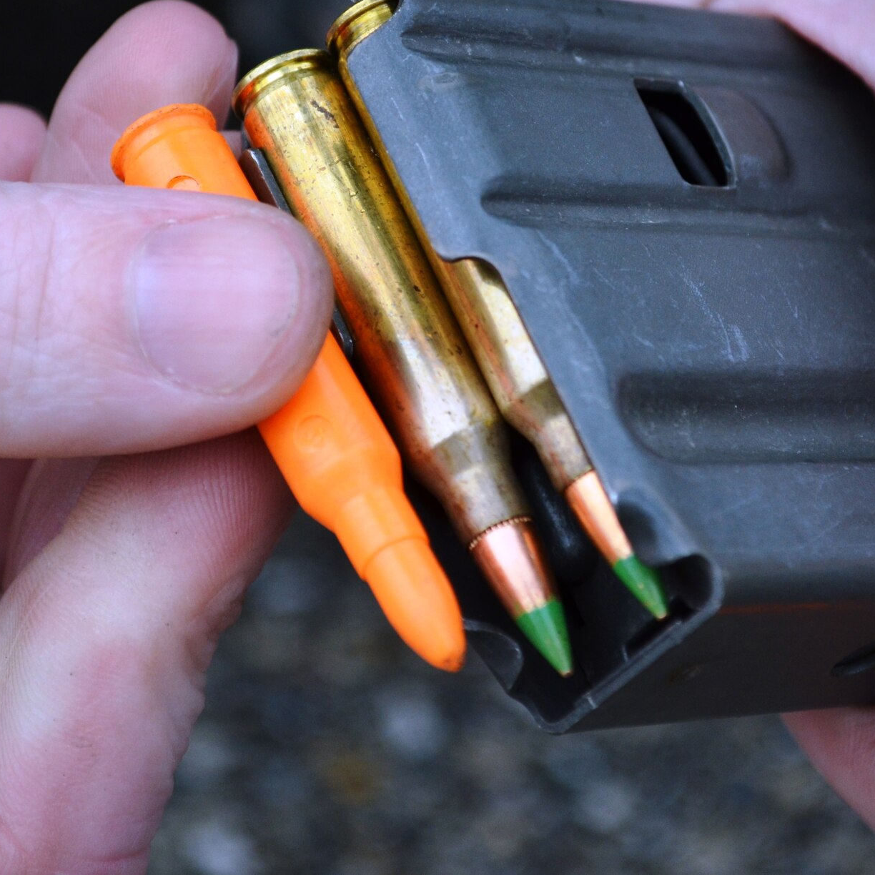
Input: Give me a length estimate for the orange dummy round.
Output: 0.054 meters
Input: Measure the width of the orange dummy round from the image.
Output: 0.009 meters
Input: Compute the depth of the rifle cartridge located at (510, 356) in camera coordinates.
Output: 0.155 meters
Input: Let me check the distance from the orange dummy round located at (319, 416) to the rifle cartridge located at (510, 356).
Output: 0.017 meters
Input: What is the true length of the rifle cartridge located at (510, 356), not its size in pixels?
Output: 0.058 meters
